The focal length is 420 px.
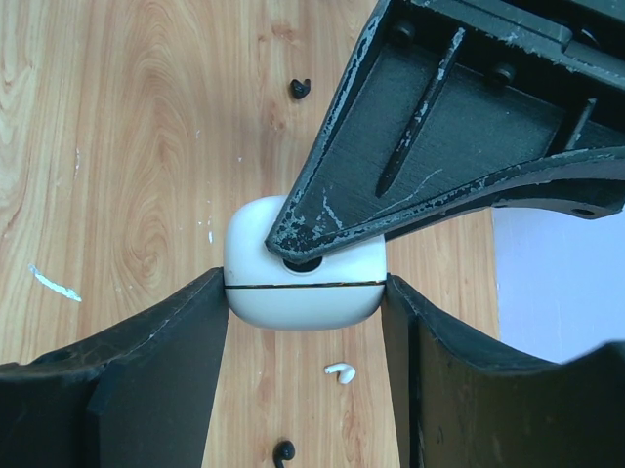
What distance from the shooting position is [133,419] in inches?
2.92

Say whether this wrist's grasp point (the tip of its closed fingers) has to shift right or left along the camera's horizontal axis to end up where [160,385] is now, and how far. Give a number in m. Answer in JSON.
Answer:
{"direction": "left", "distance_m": 0.028}

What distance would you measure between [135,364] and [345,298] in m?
0.067

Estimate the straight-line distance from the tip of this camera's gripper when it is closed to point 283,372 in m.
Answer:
0.228

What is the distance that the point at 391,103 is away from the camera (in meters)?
0.121

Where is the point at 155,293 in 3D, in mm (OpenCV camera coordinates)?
(-106, 41, 286)

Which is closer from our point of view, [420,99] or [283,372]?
[420,99]

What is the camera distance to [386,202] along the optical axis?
0.394ft

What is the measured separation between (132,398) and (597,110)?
0.128 m

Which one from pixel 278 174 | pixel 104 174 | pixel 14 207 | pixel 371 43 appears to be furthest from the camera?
pixel 278 174

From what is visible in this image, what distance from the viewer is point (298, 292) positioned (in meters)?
0.128

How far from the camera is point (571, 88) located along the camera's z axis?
10.6 cm

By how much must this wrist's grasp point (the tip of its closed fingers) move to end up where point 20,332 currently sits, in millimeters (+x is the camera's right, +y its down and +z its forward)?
(-158, 38, 84)

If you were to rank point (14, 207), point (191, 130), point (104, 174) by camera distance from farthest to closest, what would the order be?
point (191, 130) → point (104, 174) → point (14, 207)

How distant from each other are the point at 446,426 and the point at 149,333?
0.063 meters

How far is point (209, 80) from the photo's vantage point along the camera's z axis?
33.1 cm

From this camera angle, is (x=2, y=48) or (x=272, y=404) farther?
(x=272, y=404)

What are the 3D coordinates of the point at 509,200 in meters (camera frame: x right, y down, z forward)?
(0.070, -0.012, 0.147)

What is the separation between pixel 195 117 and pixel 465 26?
0.825 feet

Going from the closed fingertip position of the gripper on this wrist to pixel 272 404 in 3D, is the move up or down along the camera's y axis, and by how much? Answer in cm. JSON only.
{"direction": "down", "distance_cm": 12.2}

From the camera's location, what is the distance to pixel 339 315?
12.9 centimetres

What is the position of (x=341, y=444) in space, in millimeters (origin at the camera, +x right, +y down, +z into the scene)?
(27, 196, 389)

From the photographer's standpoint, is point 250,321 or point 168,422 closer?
point 168,422

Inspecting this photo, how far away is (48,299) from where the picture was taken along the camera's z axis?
0.243 m

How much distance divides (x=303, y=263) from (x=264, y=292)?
0.015 m

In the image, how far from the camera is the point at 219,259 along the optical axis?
32.2 cm

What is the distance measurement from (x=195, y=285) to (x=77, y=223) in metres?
0.165
